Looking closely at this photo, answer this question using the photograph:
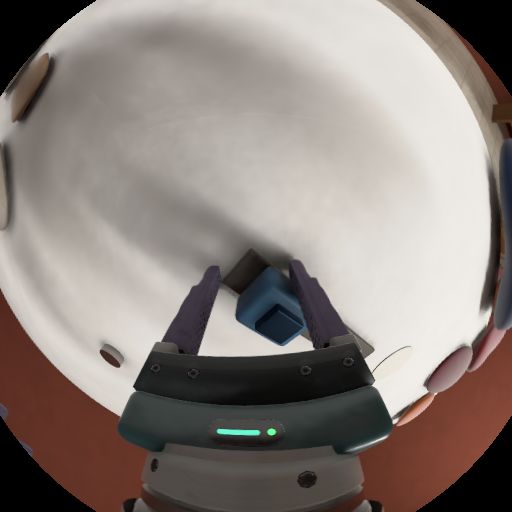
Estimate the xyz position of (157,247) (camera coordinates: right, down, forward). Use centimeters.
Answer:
(-10.2, -0.9, 16.9)

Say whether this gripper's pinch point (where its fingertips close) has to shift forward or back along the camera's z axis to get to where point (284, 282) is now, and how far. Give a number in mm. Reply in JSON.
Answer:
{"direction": "back", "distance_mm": 22}

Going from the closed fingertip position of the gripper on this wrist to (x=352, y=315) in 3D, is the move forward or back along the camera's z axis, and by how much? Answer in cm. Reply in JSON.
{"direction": "forward", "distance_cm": 3.4}

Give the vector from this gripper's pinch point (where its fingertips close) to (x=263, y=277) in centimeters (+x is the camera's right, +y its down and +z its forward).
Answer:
(0.8, 0.4, -1.9)

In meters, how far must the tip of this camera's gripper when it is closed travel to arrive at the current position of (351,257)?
0.103

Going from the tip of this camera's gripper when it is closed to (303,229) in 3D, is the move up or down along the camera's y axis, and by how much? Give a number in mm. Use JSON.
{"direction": "up", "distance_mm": 38}

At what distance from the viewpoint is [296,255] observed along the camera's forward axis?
0.172 m

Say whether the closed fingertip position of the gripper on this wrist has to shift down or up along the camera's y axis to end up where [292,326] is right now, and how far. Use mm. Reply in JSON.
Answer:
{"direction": "down", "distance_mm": 41}

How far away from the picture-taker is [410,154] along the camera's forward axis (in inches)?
5.09

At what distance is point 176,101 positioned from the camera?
0.383ft

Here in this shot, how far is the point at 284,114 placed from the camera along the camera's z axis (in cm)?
12.5

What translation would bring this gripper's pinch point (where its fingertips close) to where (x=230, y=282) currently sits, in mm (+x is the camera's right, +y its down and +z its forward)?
(-23, 12, 4)

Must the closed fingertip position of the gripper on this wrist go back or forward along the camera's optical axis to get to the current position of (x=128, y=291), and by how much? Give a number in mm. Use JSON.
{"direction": "forward", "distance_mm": 22}

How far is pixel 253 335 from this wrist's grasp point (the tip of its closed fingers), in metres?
0.094

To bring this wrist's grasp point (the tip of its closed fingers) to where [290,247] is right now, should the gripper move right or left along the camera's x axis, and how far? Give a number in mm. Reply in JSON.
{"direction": "right", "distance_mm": 34}

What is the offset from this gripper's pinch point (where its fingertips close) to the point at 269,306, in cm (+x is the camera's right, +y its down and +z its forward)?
(1.2, 2.5, -3.1)

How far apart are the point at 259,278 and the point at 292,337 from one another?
62 millimetres

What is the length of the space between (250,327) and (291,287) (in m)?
0.048

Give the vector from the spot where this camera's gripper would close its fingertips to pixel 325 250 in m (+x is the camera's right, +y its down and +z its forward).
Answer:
(0.070, -0.019, 0.003)

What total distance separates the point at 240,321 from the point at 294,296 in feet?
0.159
